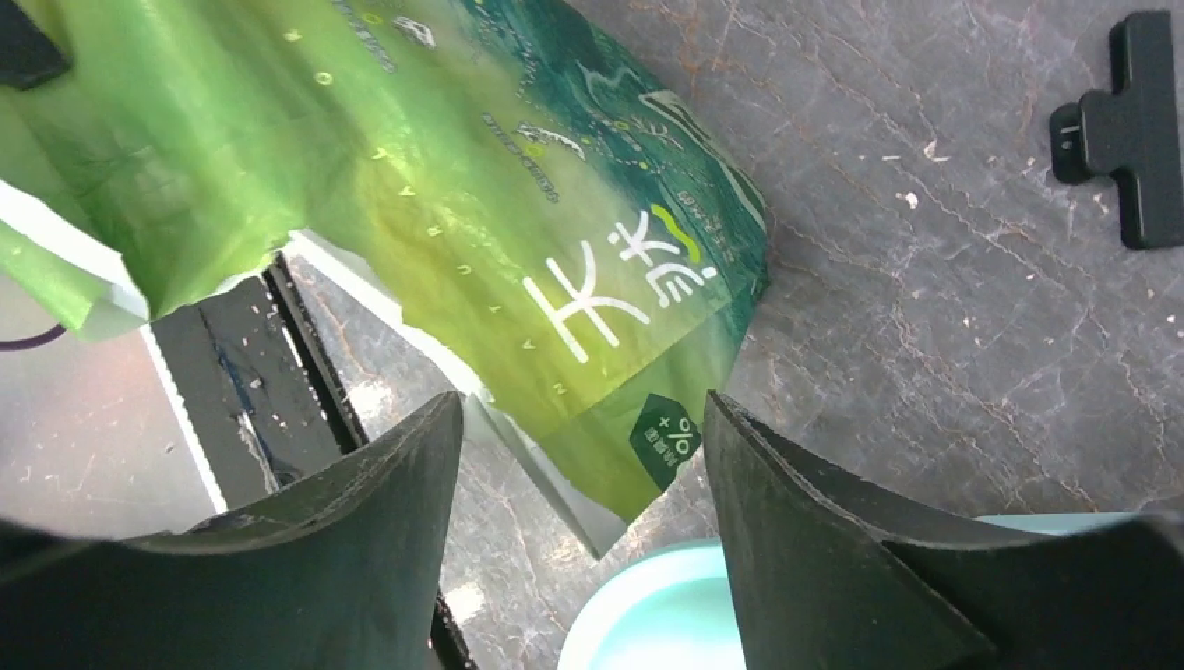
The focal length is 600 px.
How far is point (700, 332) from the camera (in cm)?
18.7
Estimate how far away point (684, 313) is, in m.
0.184
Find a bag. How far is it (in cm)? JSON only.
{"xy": [441, 138], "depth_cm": 16.6}
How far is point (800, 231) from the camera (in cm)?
31.0
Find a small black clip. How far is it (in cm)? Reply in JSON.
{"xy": [1116, 133], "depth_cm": 25.3}
